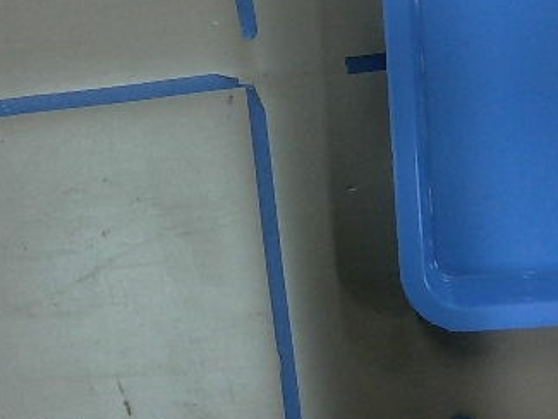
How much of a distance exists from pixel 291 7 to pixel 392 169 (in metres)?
0.114

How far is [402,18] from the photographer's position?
1.413ft

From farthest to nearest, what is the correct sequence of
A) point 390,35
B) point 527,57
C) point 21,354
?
point 21,354, point 527,57, point 390,35

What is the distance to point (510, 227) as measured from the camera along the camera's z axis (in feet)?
1.589

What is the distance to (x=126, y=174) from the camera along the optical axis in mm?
480

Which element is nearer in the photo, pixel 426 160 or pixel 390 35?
pixel 390 35

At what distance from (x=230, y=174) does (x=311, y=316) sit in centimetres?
10.1

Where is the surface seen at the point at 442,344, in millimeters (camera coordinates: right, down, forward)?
(100, 82, 499)

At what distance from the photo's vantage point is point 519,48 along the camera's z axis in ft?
1.522

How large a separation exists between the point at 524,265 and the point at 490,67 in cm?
12.2

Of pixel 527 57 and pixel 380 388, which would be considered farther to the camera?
pixel 380 388

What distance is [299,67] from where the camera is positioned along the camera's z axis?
46.8 cm

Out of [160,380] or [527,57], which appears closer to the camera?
[527,57]

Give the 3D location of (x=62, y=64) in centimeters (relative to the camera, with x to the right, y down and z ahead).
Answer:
(-12.9, -8.7, 46.8)

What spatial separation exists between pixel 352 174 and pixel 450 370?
0.448ft

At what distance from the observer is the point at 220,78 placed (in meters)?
0.469

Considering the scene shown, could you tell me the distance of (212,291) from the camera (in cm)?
49.3

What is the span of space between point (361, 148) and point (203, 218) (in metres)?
0.105

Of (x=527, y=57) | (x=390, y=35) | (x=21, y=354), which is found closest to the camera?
(x=390, y=35)

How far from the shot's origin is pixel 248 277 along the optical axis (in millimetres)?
492

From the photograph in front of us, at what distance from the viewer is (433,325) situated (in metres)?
0.496

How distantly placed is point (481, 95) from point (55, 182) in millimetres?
261

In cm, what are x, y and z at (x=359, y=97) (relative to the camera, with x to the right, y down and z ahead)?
(4.8, -6.7, 47.1)
